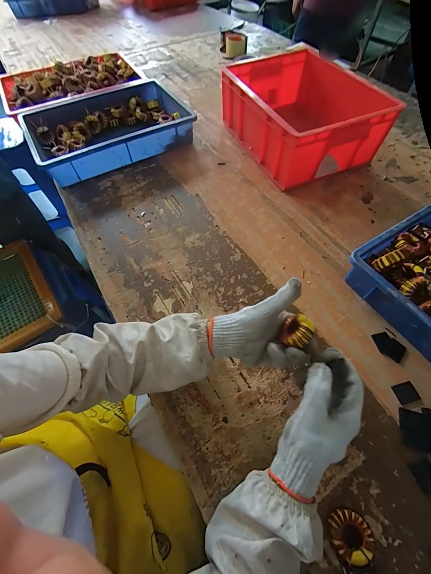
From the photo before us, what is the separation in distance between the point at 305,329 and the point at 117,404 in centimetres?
35.1

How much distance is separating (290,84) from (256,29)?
2.760ft

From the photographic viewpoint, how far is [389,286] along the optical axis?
15.62 inches

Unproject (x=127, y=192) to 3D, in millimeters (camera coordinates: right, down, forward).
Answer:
(-232, -251, 637)

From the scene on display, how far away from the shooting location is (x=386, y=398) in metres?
0.38

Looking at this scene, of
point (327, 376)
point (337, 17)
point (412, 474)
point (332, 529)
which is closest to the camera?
point (327, 376)

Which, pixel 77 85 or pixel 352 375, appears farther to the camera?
pixel 77 85

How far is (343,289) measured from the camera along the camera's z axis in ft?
1.58

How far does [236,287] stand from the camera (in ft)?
1.61

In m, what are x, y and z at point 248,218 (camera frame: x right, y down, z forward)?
(0.080, -0.169, 0.590)

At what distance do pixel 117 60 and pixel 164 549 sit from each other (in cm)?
130.9

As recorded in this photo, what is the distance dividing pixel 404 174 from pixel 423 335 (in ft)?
1.67

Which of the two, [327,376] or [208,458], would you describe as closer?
[327,376]

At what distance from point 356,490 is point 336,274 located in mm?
354

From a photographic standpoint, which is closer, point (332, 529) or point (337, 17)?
point (332, 529)

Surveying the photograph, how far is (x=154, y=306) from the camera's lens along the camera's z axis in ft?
1.54

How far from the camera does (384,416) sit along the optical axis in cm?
36.9

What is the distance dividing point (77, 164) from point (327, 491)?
32.44 inches

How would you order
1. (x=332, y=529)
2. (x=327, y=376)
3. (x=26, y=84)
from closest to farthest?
(x=327, y=376) < (x=332, y=529) < (x=26, y=84)

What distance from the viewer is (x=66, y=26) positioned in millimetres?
1318

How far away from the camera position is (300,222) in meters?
0.58

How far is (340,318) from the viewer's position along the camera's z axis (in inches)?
17.80

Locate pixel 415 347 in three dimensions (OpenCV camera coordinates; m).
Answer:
(0.345, 0.105, 0.416)
